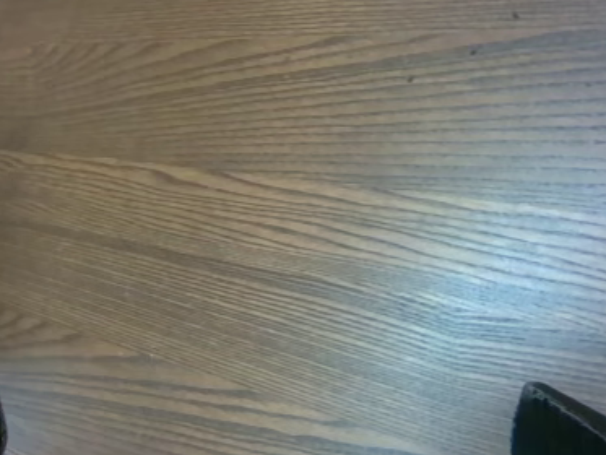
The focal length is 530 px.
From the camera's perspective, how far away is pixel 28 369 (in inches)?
18.95

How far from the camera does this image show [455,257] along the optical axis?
0.36 m

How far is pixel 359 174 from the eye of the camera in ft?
1.30

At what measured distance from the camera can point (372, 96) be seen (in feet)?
1.32

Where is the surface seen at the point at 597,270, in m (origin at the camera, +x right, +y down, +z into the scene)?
(0.174, 0.025, 0.331)

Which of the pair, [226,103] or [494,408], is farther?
[226,103]

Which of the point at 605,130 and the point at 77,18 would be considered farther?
the point at 77,18

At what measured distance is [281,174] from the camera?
0.42m

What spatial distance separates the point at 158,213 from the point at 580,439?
416 millimetres

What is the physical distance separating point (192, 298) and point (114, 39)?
11.20 inches

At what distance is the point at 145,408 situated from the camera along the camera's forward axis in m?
0.43

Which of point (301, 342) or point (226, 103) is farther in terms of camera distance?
point (226, 103)

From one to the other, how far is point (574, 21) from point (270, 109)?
8.75 inches

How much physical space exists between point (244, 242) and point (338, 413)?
0.15 meters

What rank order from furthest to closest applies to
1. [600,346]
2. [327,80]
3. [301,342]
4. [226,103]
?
[226,103], [327,80], [301,342], [600,346]

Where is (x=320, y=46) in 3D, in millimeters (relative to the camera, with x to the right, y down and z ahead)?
(13, -147, 428)

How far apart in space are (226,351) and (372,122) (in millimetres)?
208

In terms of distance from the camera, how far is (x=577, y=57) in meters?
0.36

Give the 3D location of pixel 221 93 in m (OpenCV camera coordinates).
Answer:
(-0.072, -0.118, 0.456)

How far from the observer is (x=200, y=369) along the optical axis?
415 mm

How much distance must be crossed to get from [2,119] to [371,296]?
18.20 inches

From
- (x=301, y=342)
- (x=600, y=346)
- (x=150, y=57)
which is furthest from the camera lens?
(x=150, y=57)

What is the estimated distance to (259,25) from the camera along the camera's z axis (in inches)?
17.88
